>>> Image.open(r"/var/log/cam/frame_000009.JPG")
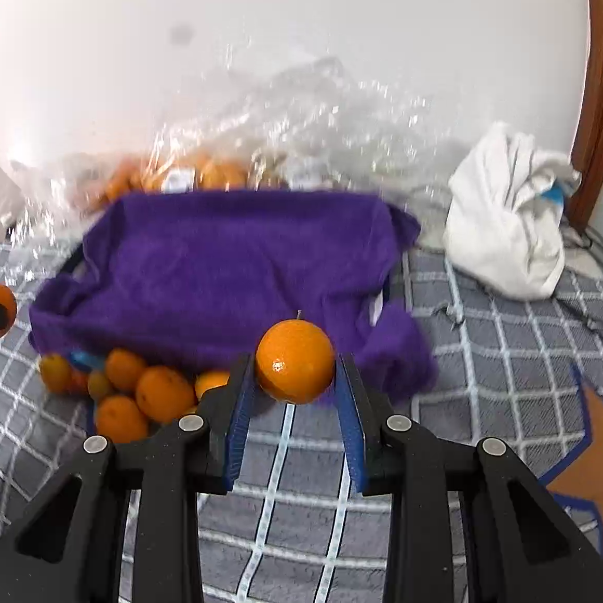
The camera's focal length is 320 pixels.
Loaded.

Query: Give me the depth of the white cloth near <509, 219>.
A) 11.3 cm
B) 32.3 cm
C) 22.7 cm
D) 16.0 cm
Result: C)
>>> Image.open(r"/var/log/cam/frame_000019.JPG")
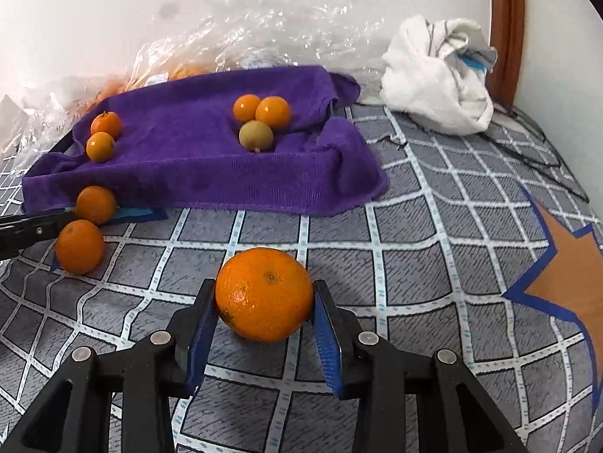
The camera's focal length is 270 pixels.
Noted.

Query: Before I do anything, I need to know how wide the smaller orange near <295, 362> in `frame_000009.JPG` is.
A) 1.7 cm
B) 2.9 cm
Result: B)
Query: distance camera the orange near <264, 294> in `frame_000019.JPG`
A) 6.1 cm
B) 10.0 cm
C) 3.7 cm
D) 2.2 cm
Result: B)
